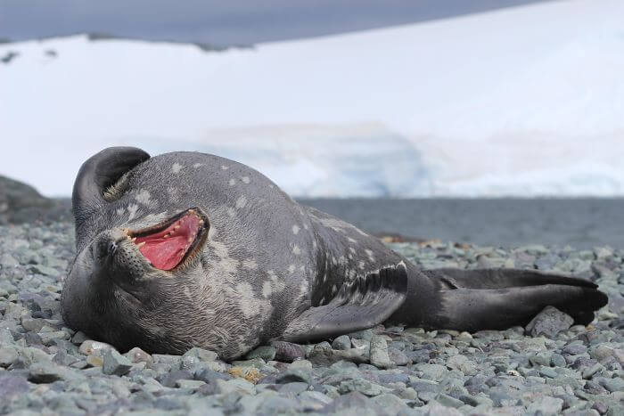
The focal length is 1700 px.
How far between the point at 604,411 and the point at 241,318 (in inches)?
67.2

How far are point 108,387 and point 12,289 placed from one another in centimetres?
454

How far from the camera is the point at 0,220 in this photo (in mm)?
25766

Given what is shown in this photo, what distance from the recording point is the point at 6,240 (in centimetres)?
1619

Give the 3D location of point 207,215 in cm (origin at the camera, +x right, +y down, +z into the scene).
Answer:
(-45, 3, 724)

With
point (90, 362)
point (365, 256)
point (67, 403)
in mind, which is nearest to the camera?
point (67, 403)

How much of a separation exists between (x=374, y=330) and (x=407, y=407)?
3.73m

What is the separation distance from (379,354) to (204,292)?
1.18 m

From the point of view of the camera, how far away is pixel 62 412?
4984 mm

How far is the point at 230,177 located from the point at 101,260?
180cm

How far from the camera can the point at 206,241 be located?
6957 mm

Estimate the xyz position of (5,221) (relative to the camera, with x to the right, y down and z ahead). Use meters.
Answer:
(-4.67, 0.20, 25.92)

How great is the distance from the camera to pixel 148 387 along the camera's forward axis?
5.80m

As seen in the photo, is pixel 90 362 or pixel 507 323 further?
pixel 507 323

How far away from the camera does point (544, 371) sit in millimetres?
7832

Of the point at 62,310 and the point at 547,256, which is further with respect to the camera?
the point at 547,256

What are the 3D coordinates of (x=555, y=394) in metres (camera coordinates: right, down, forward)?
(0.98, 0.75, 6.82)

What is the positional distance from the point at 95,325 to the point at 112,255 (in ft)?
3.14

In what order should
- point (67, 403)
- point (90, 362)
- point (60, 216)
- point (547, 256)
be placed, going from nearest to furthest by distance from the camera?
1. point (67, 403)
2. point (90, 362)
3. point (547, 256)
4. point (60, 216)

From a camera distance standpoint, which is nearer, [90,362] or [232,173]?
[90,362]

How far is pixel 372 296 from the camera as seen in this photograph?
9492 mm

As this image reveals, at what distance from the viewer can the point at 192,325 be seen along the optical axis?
7098 mm

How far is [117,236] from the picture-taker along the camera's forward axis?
6.48m
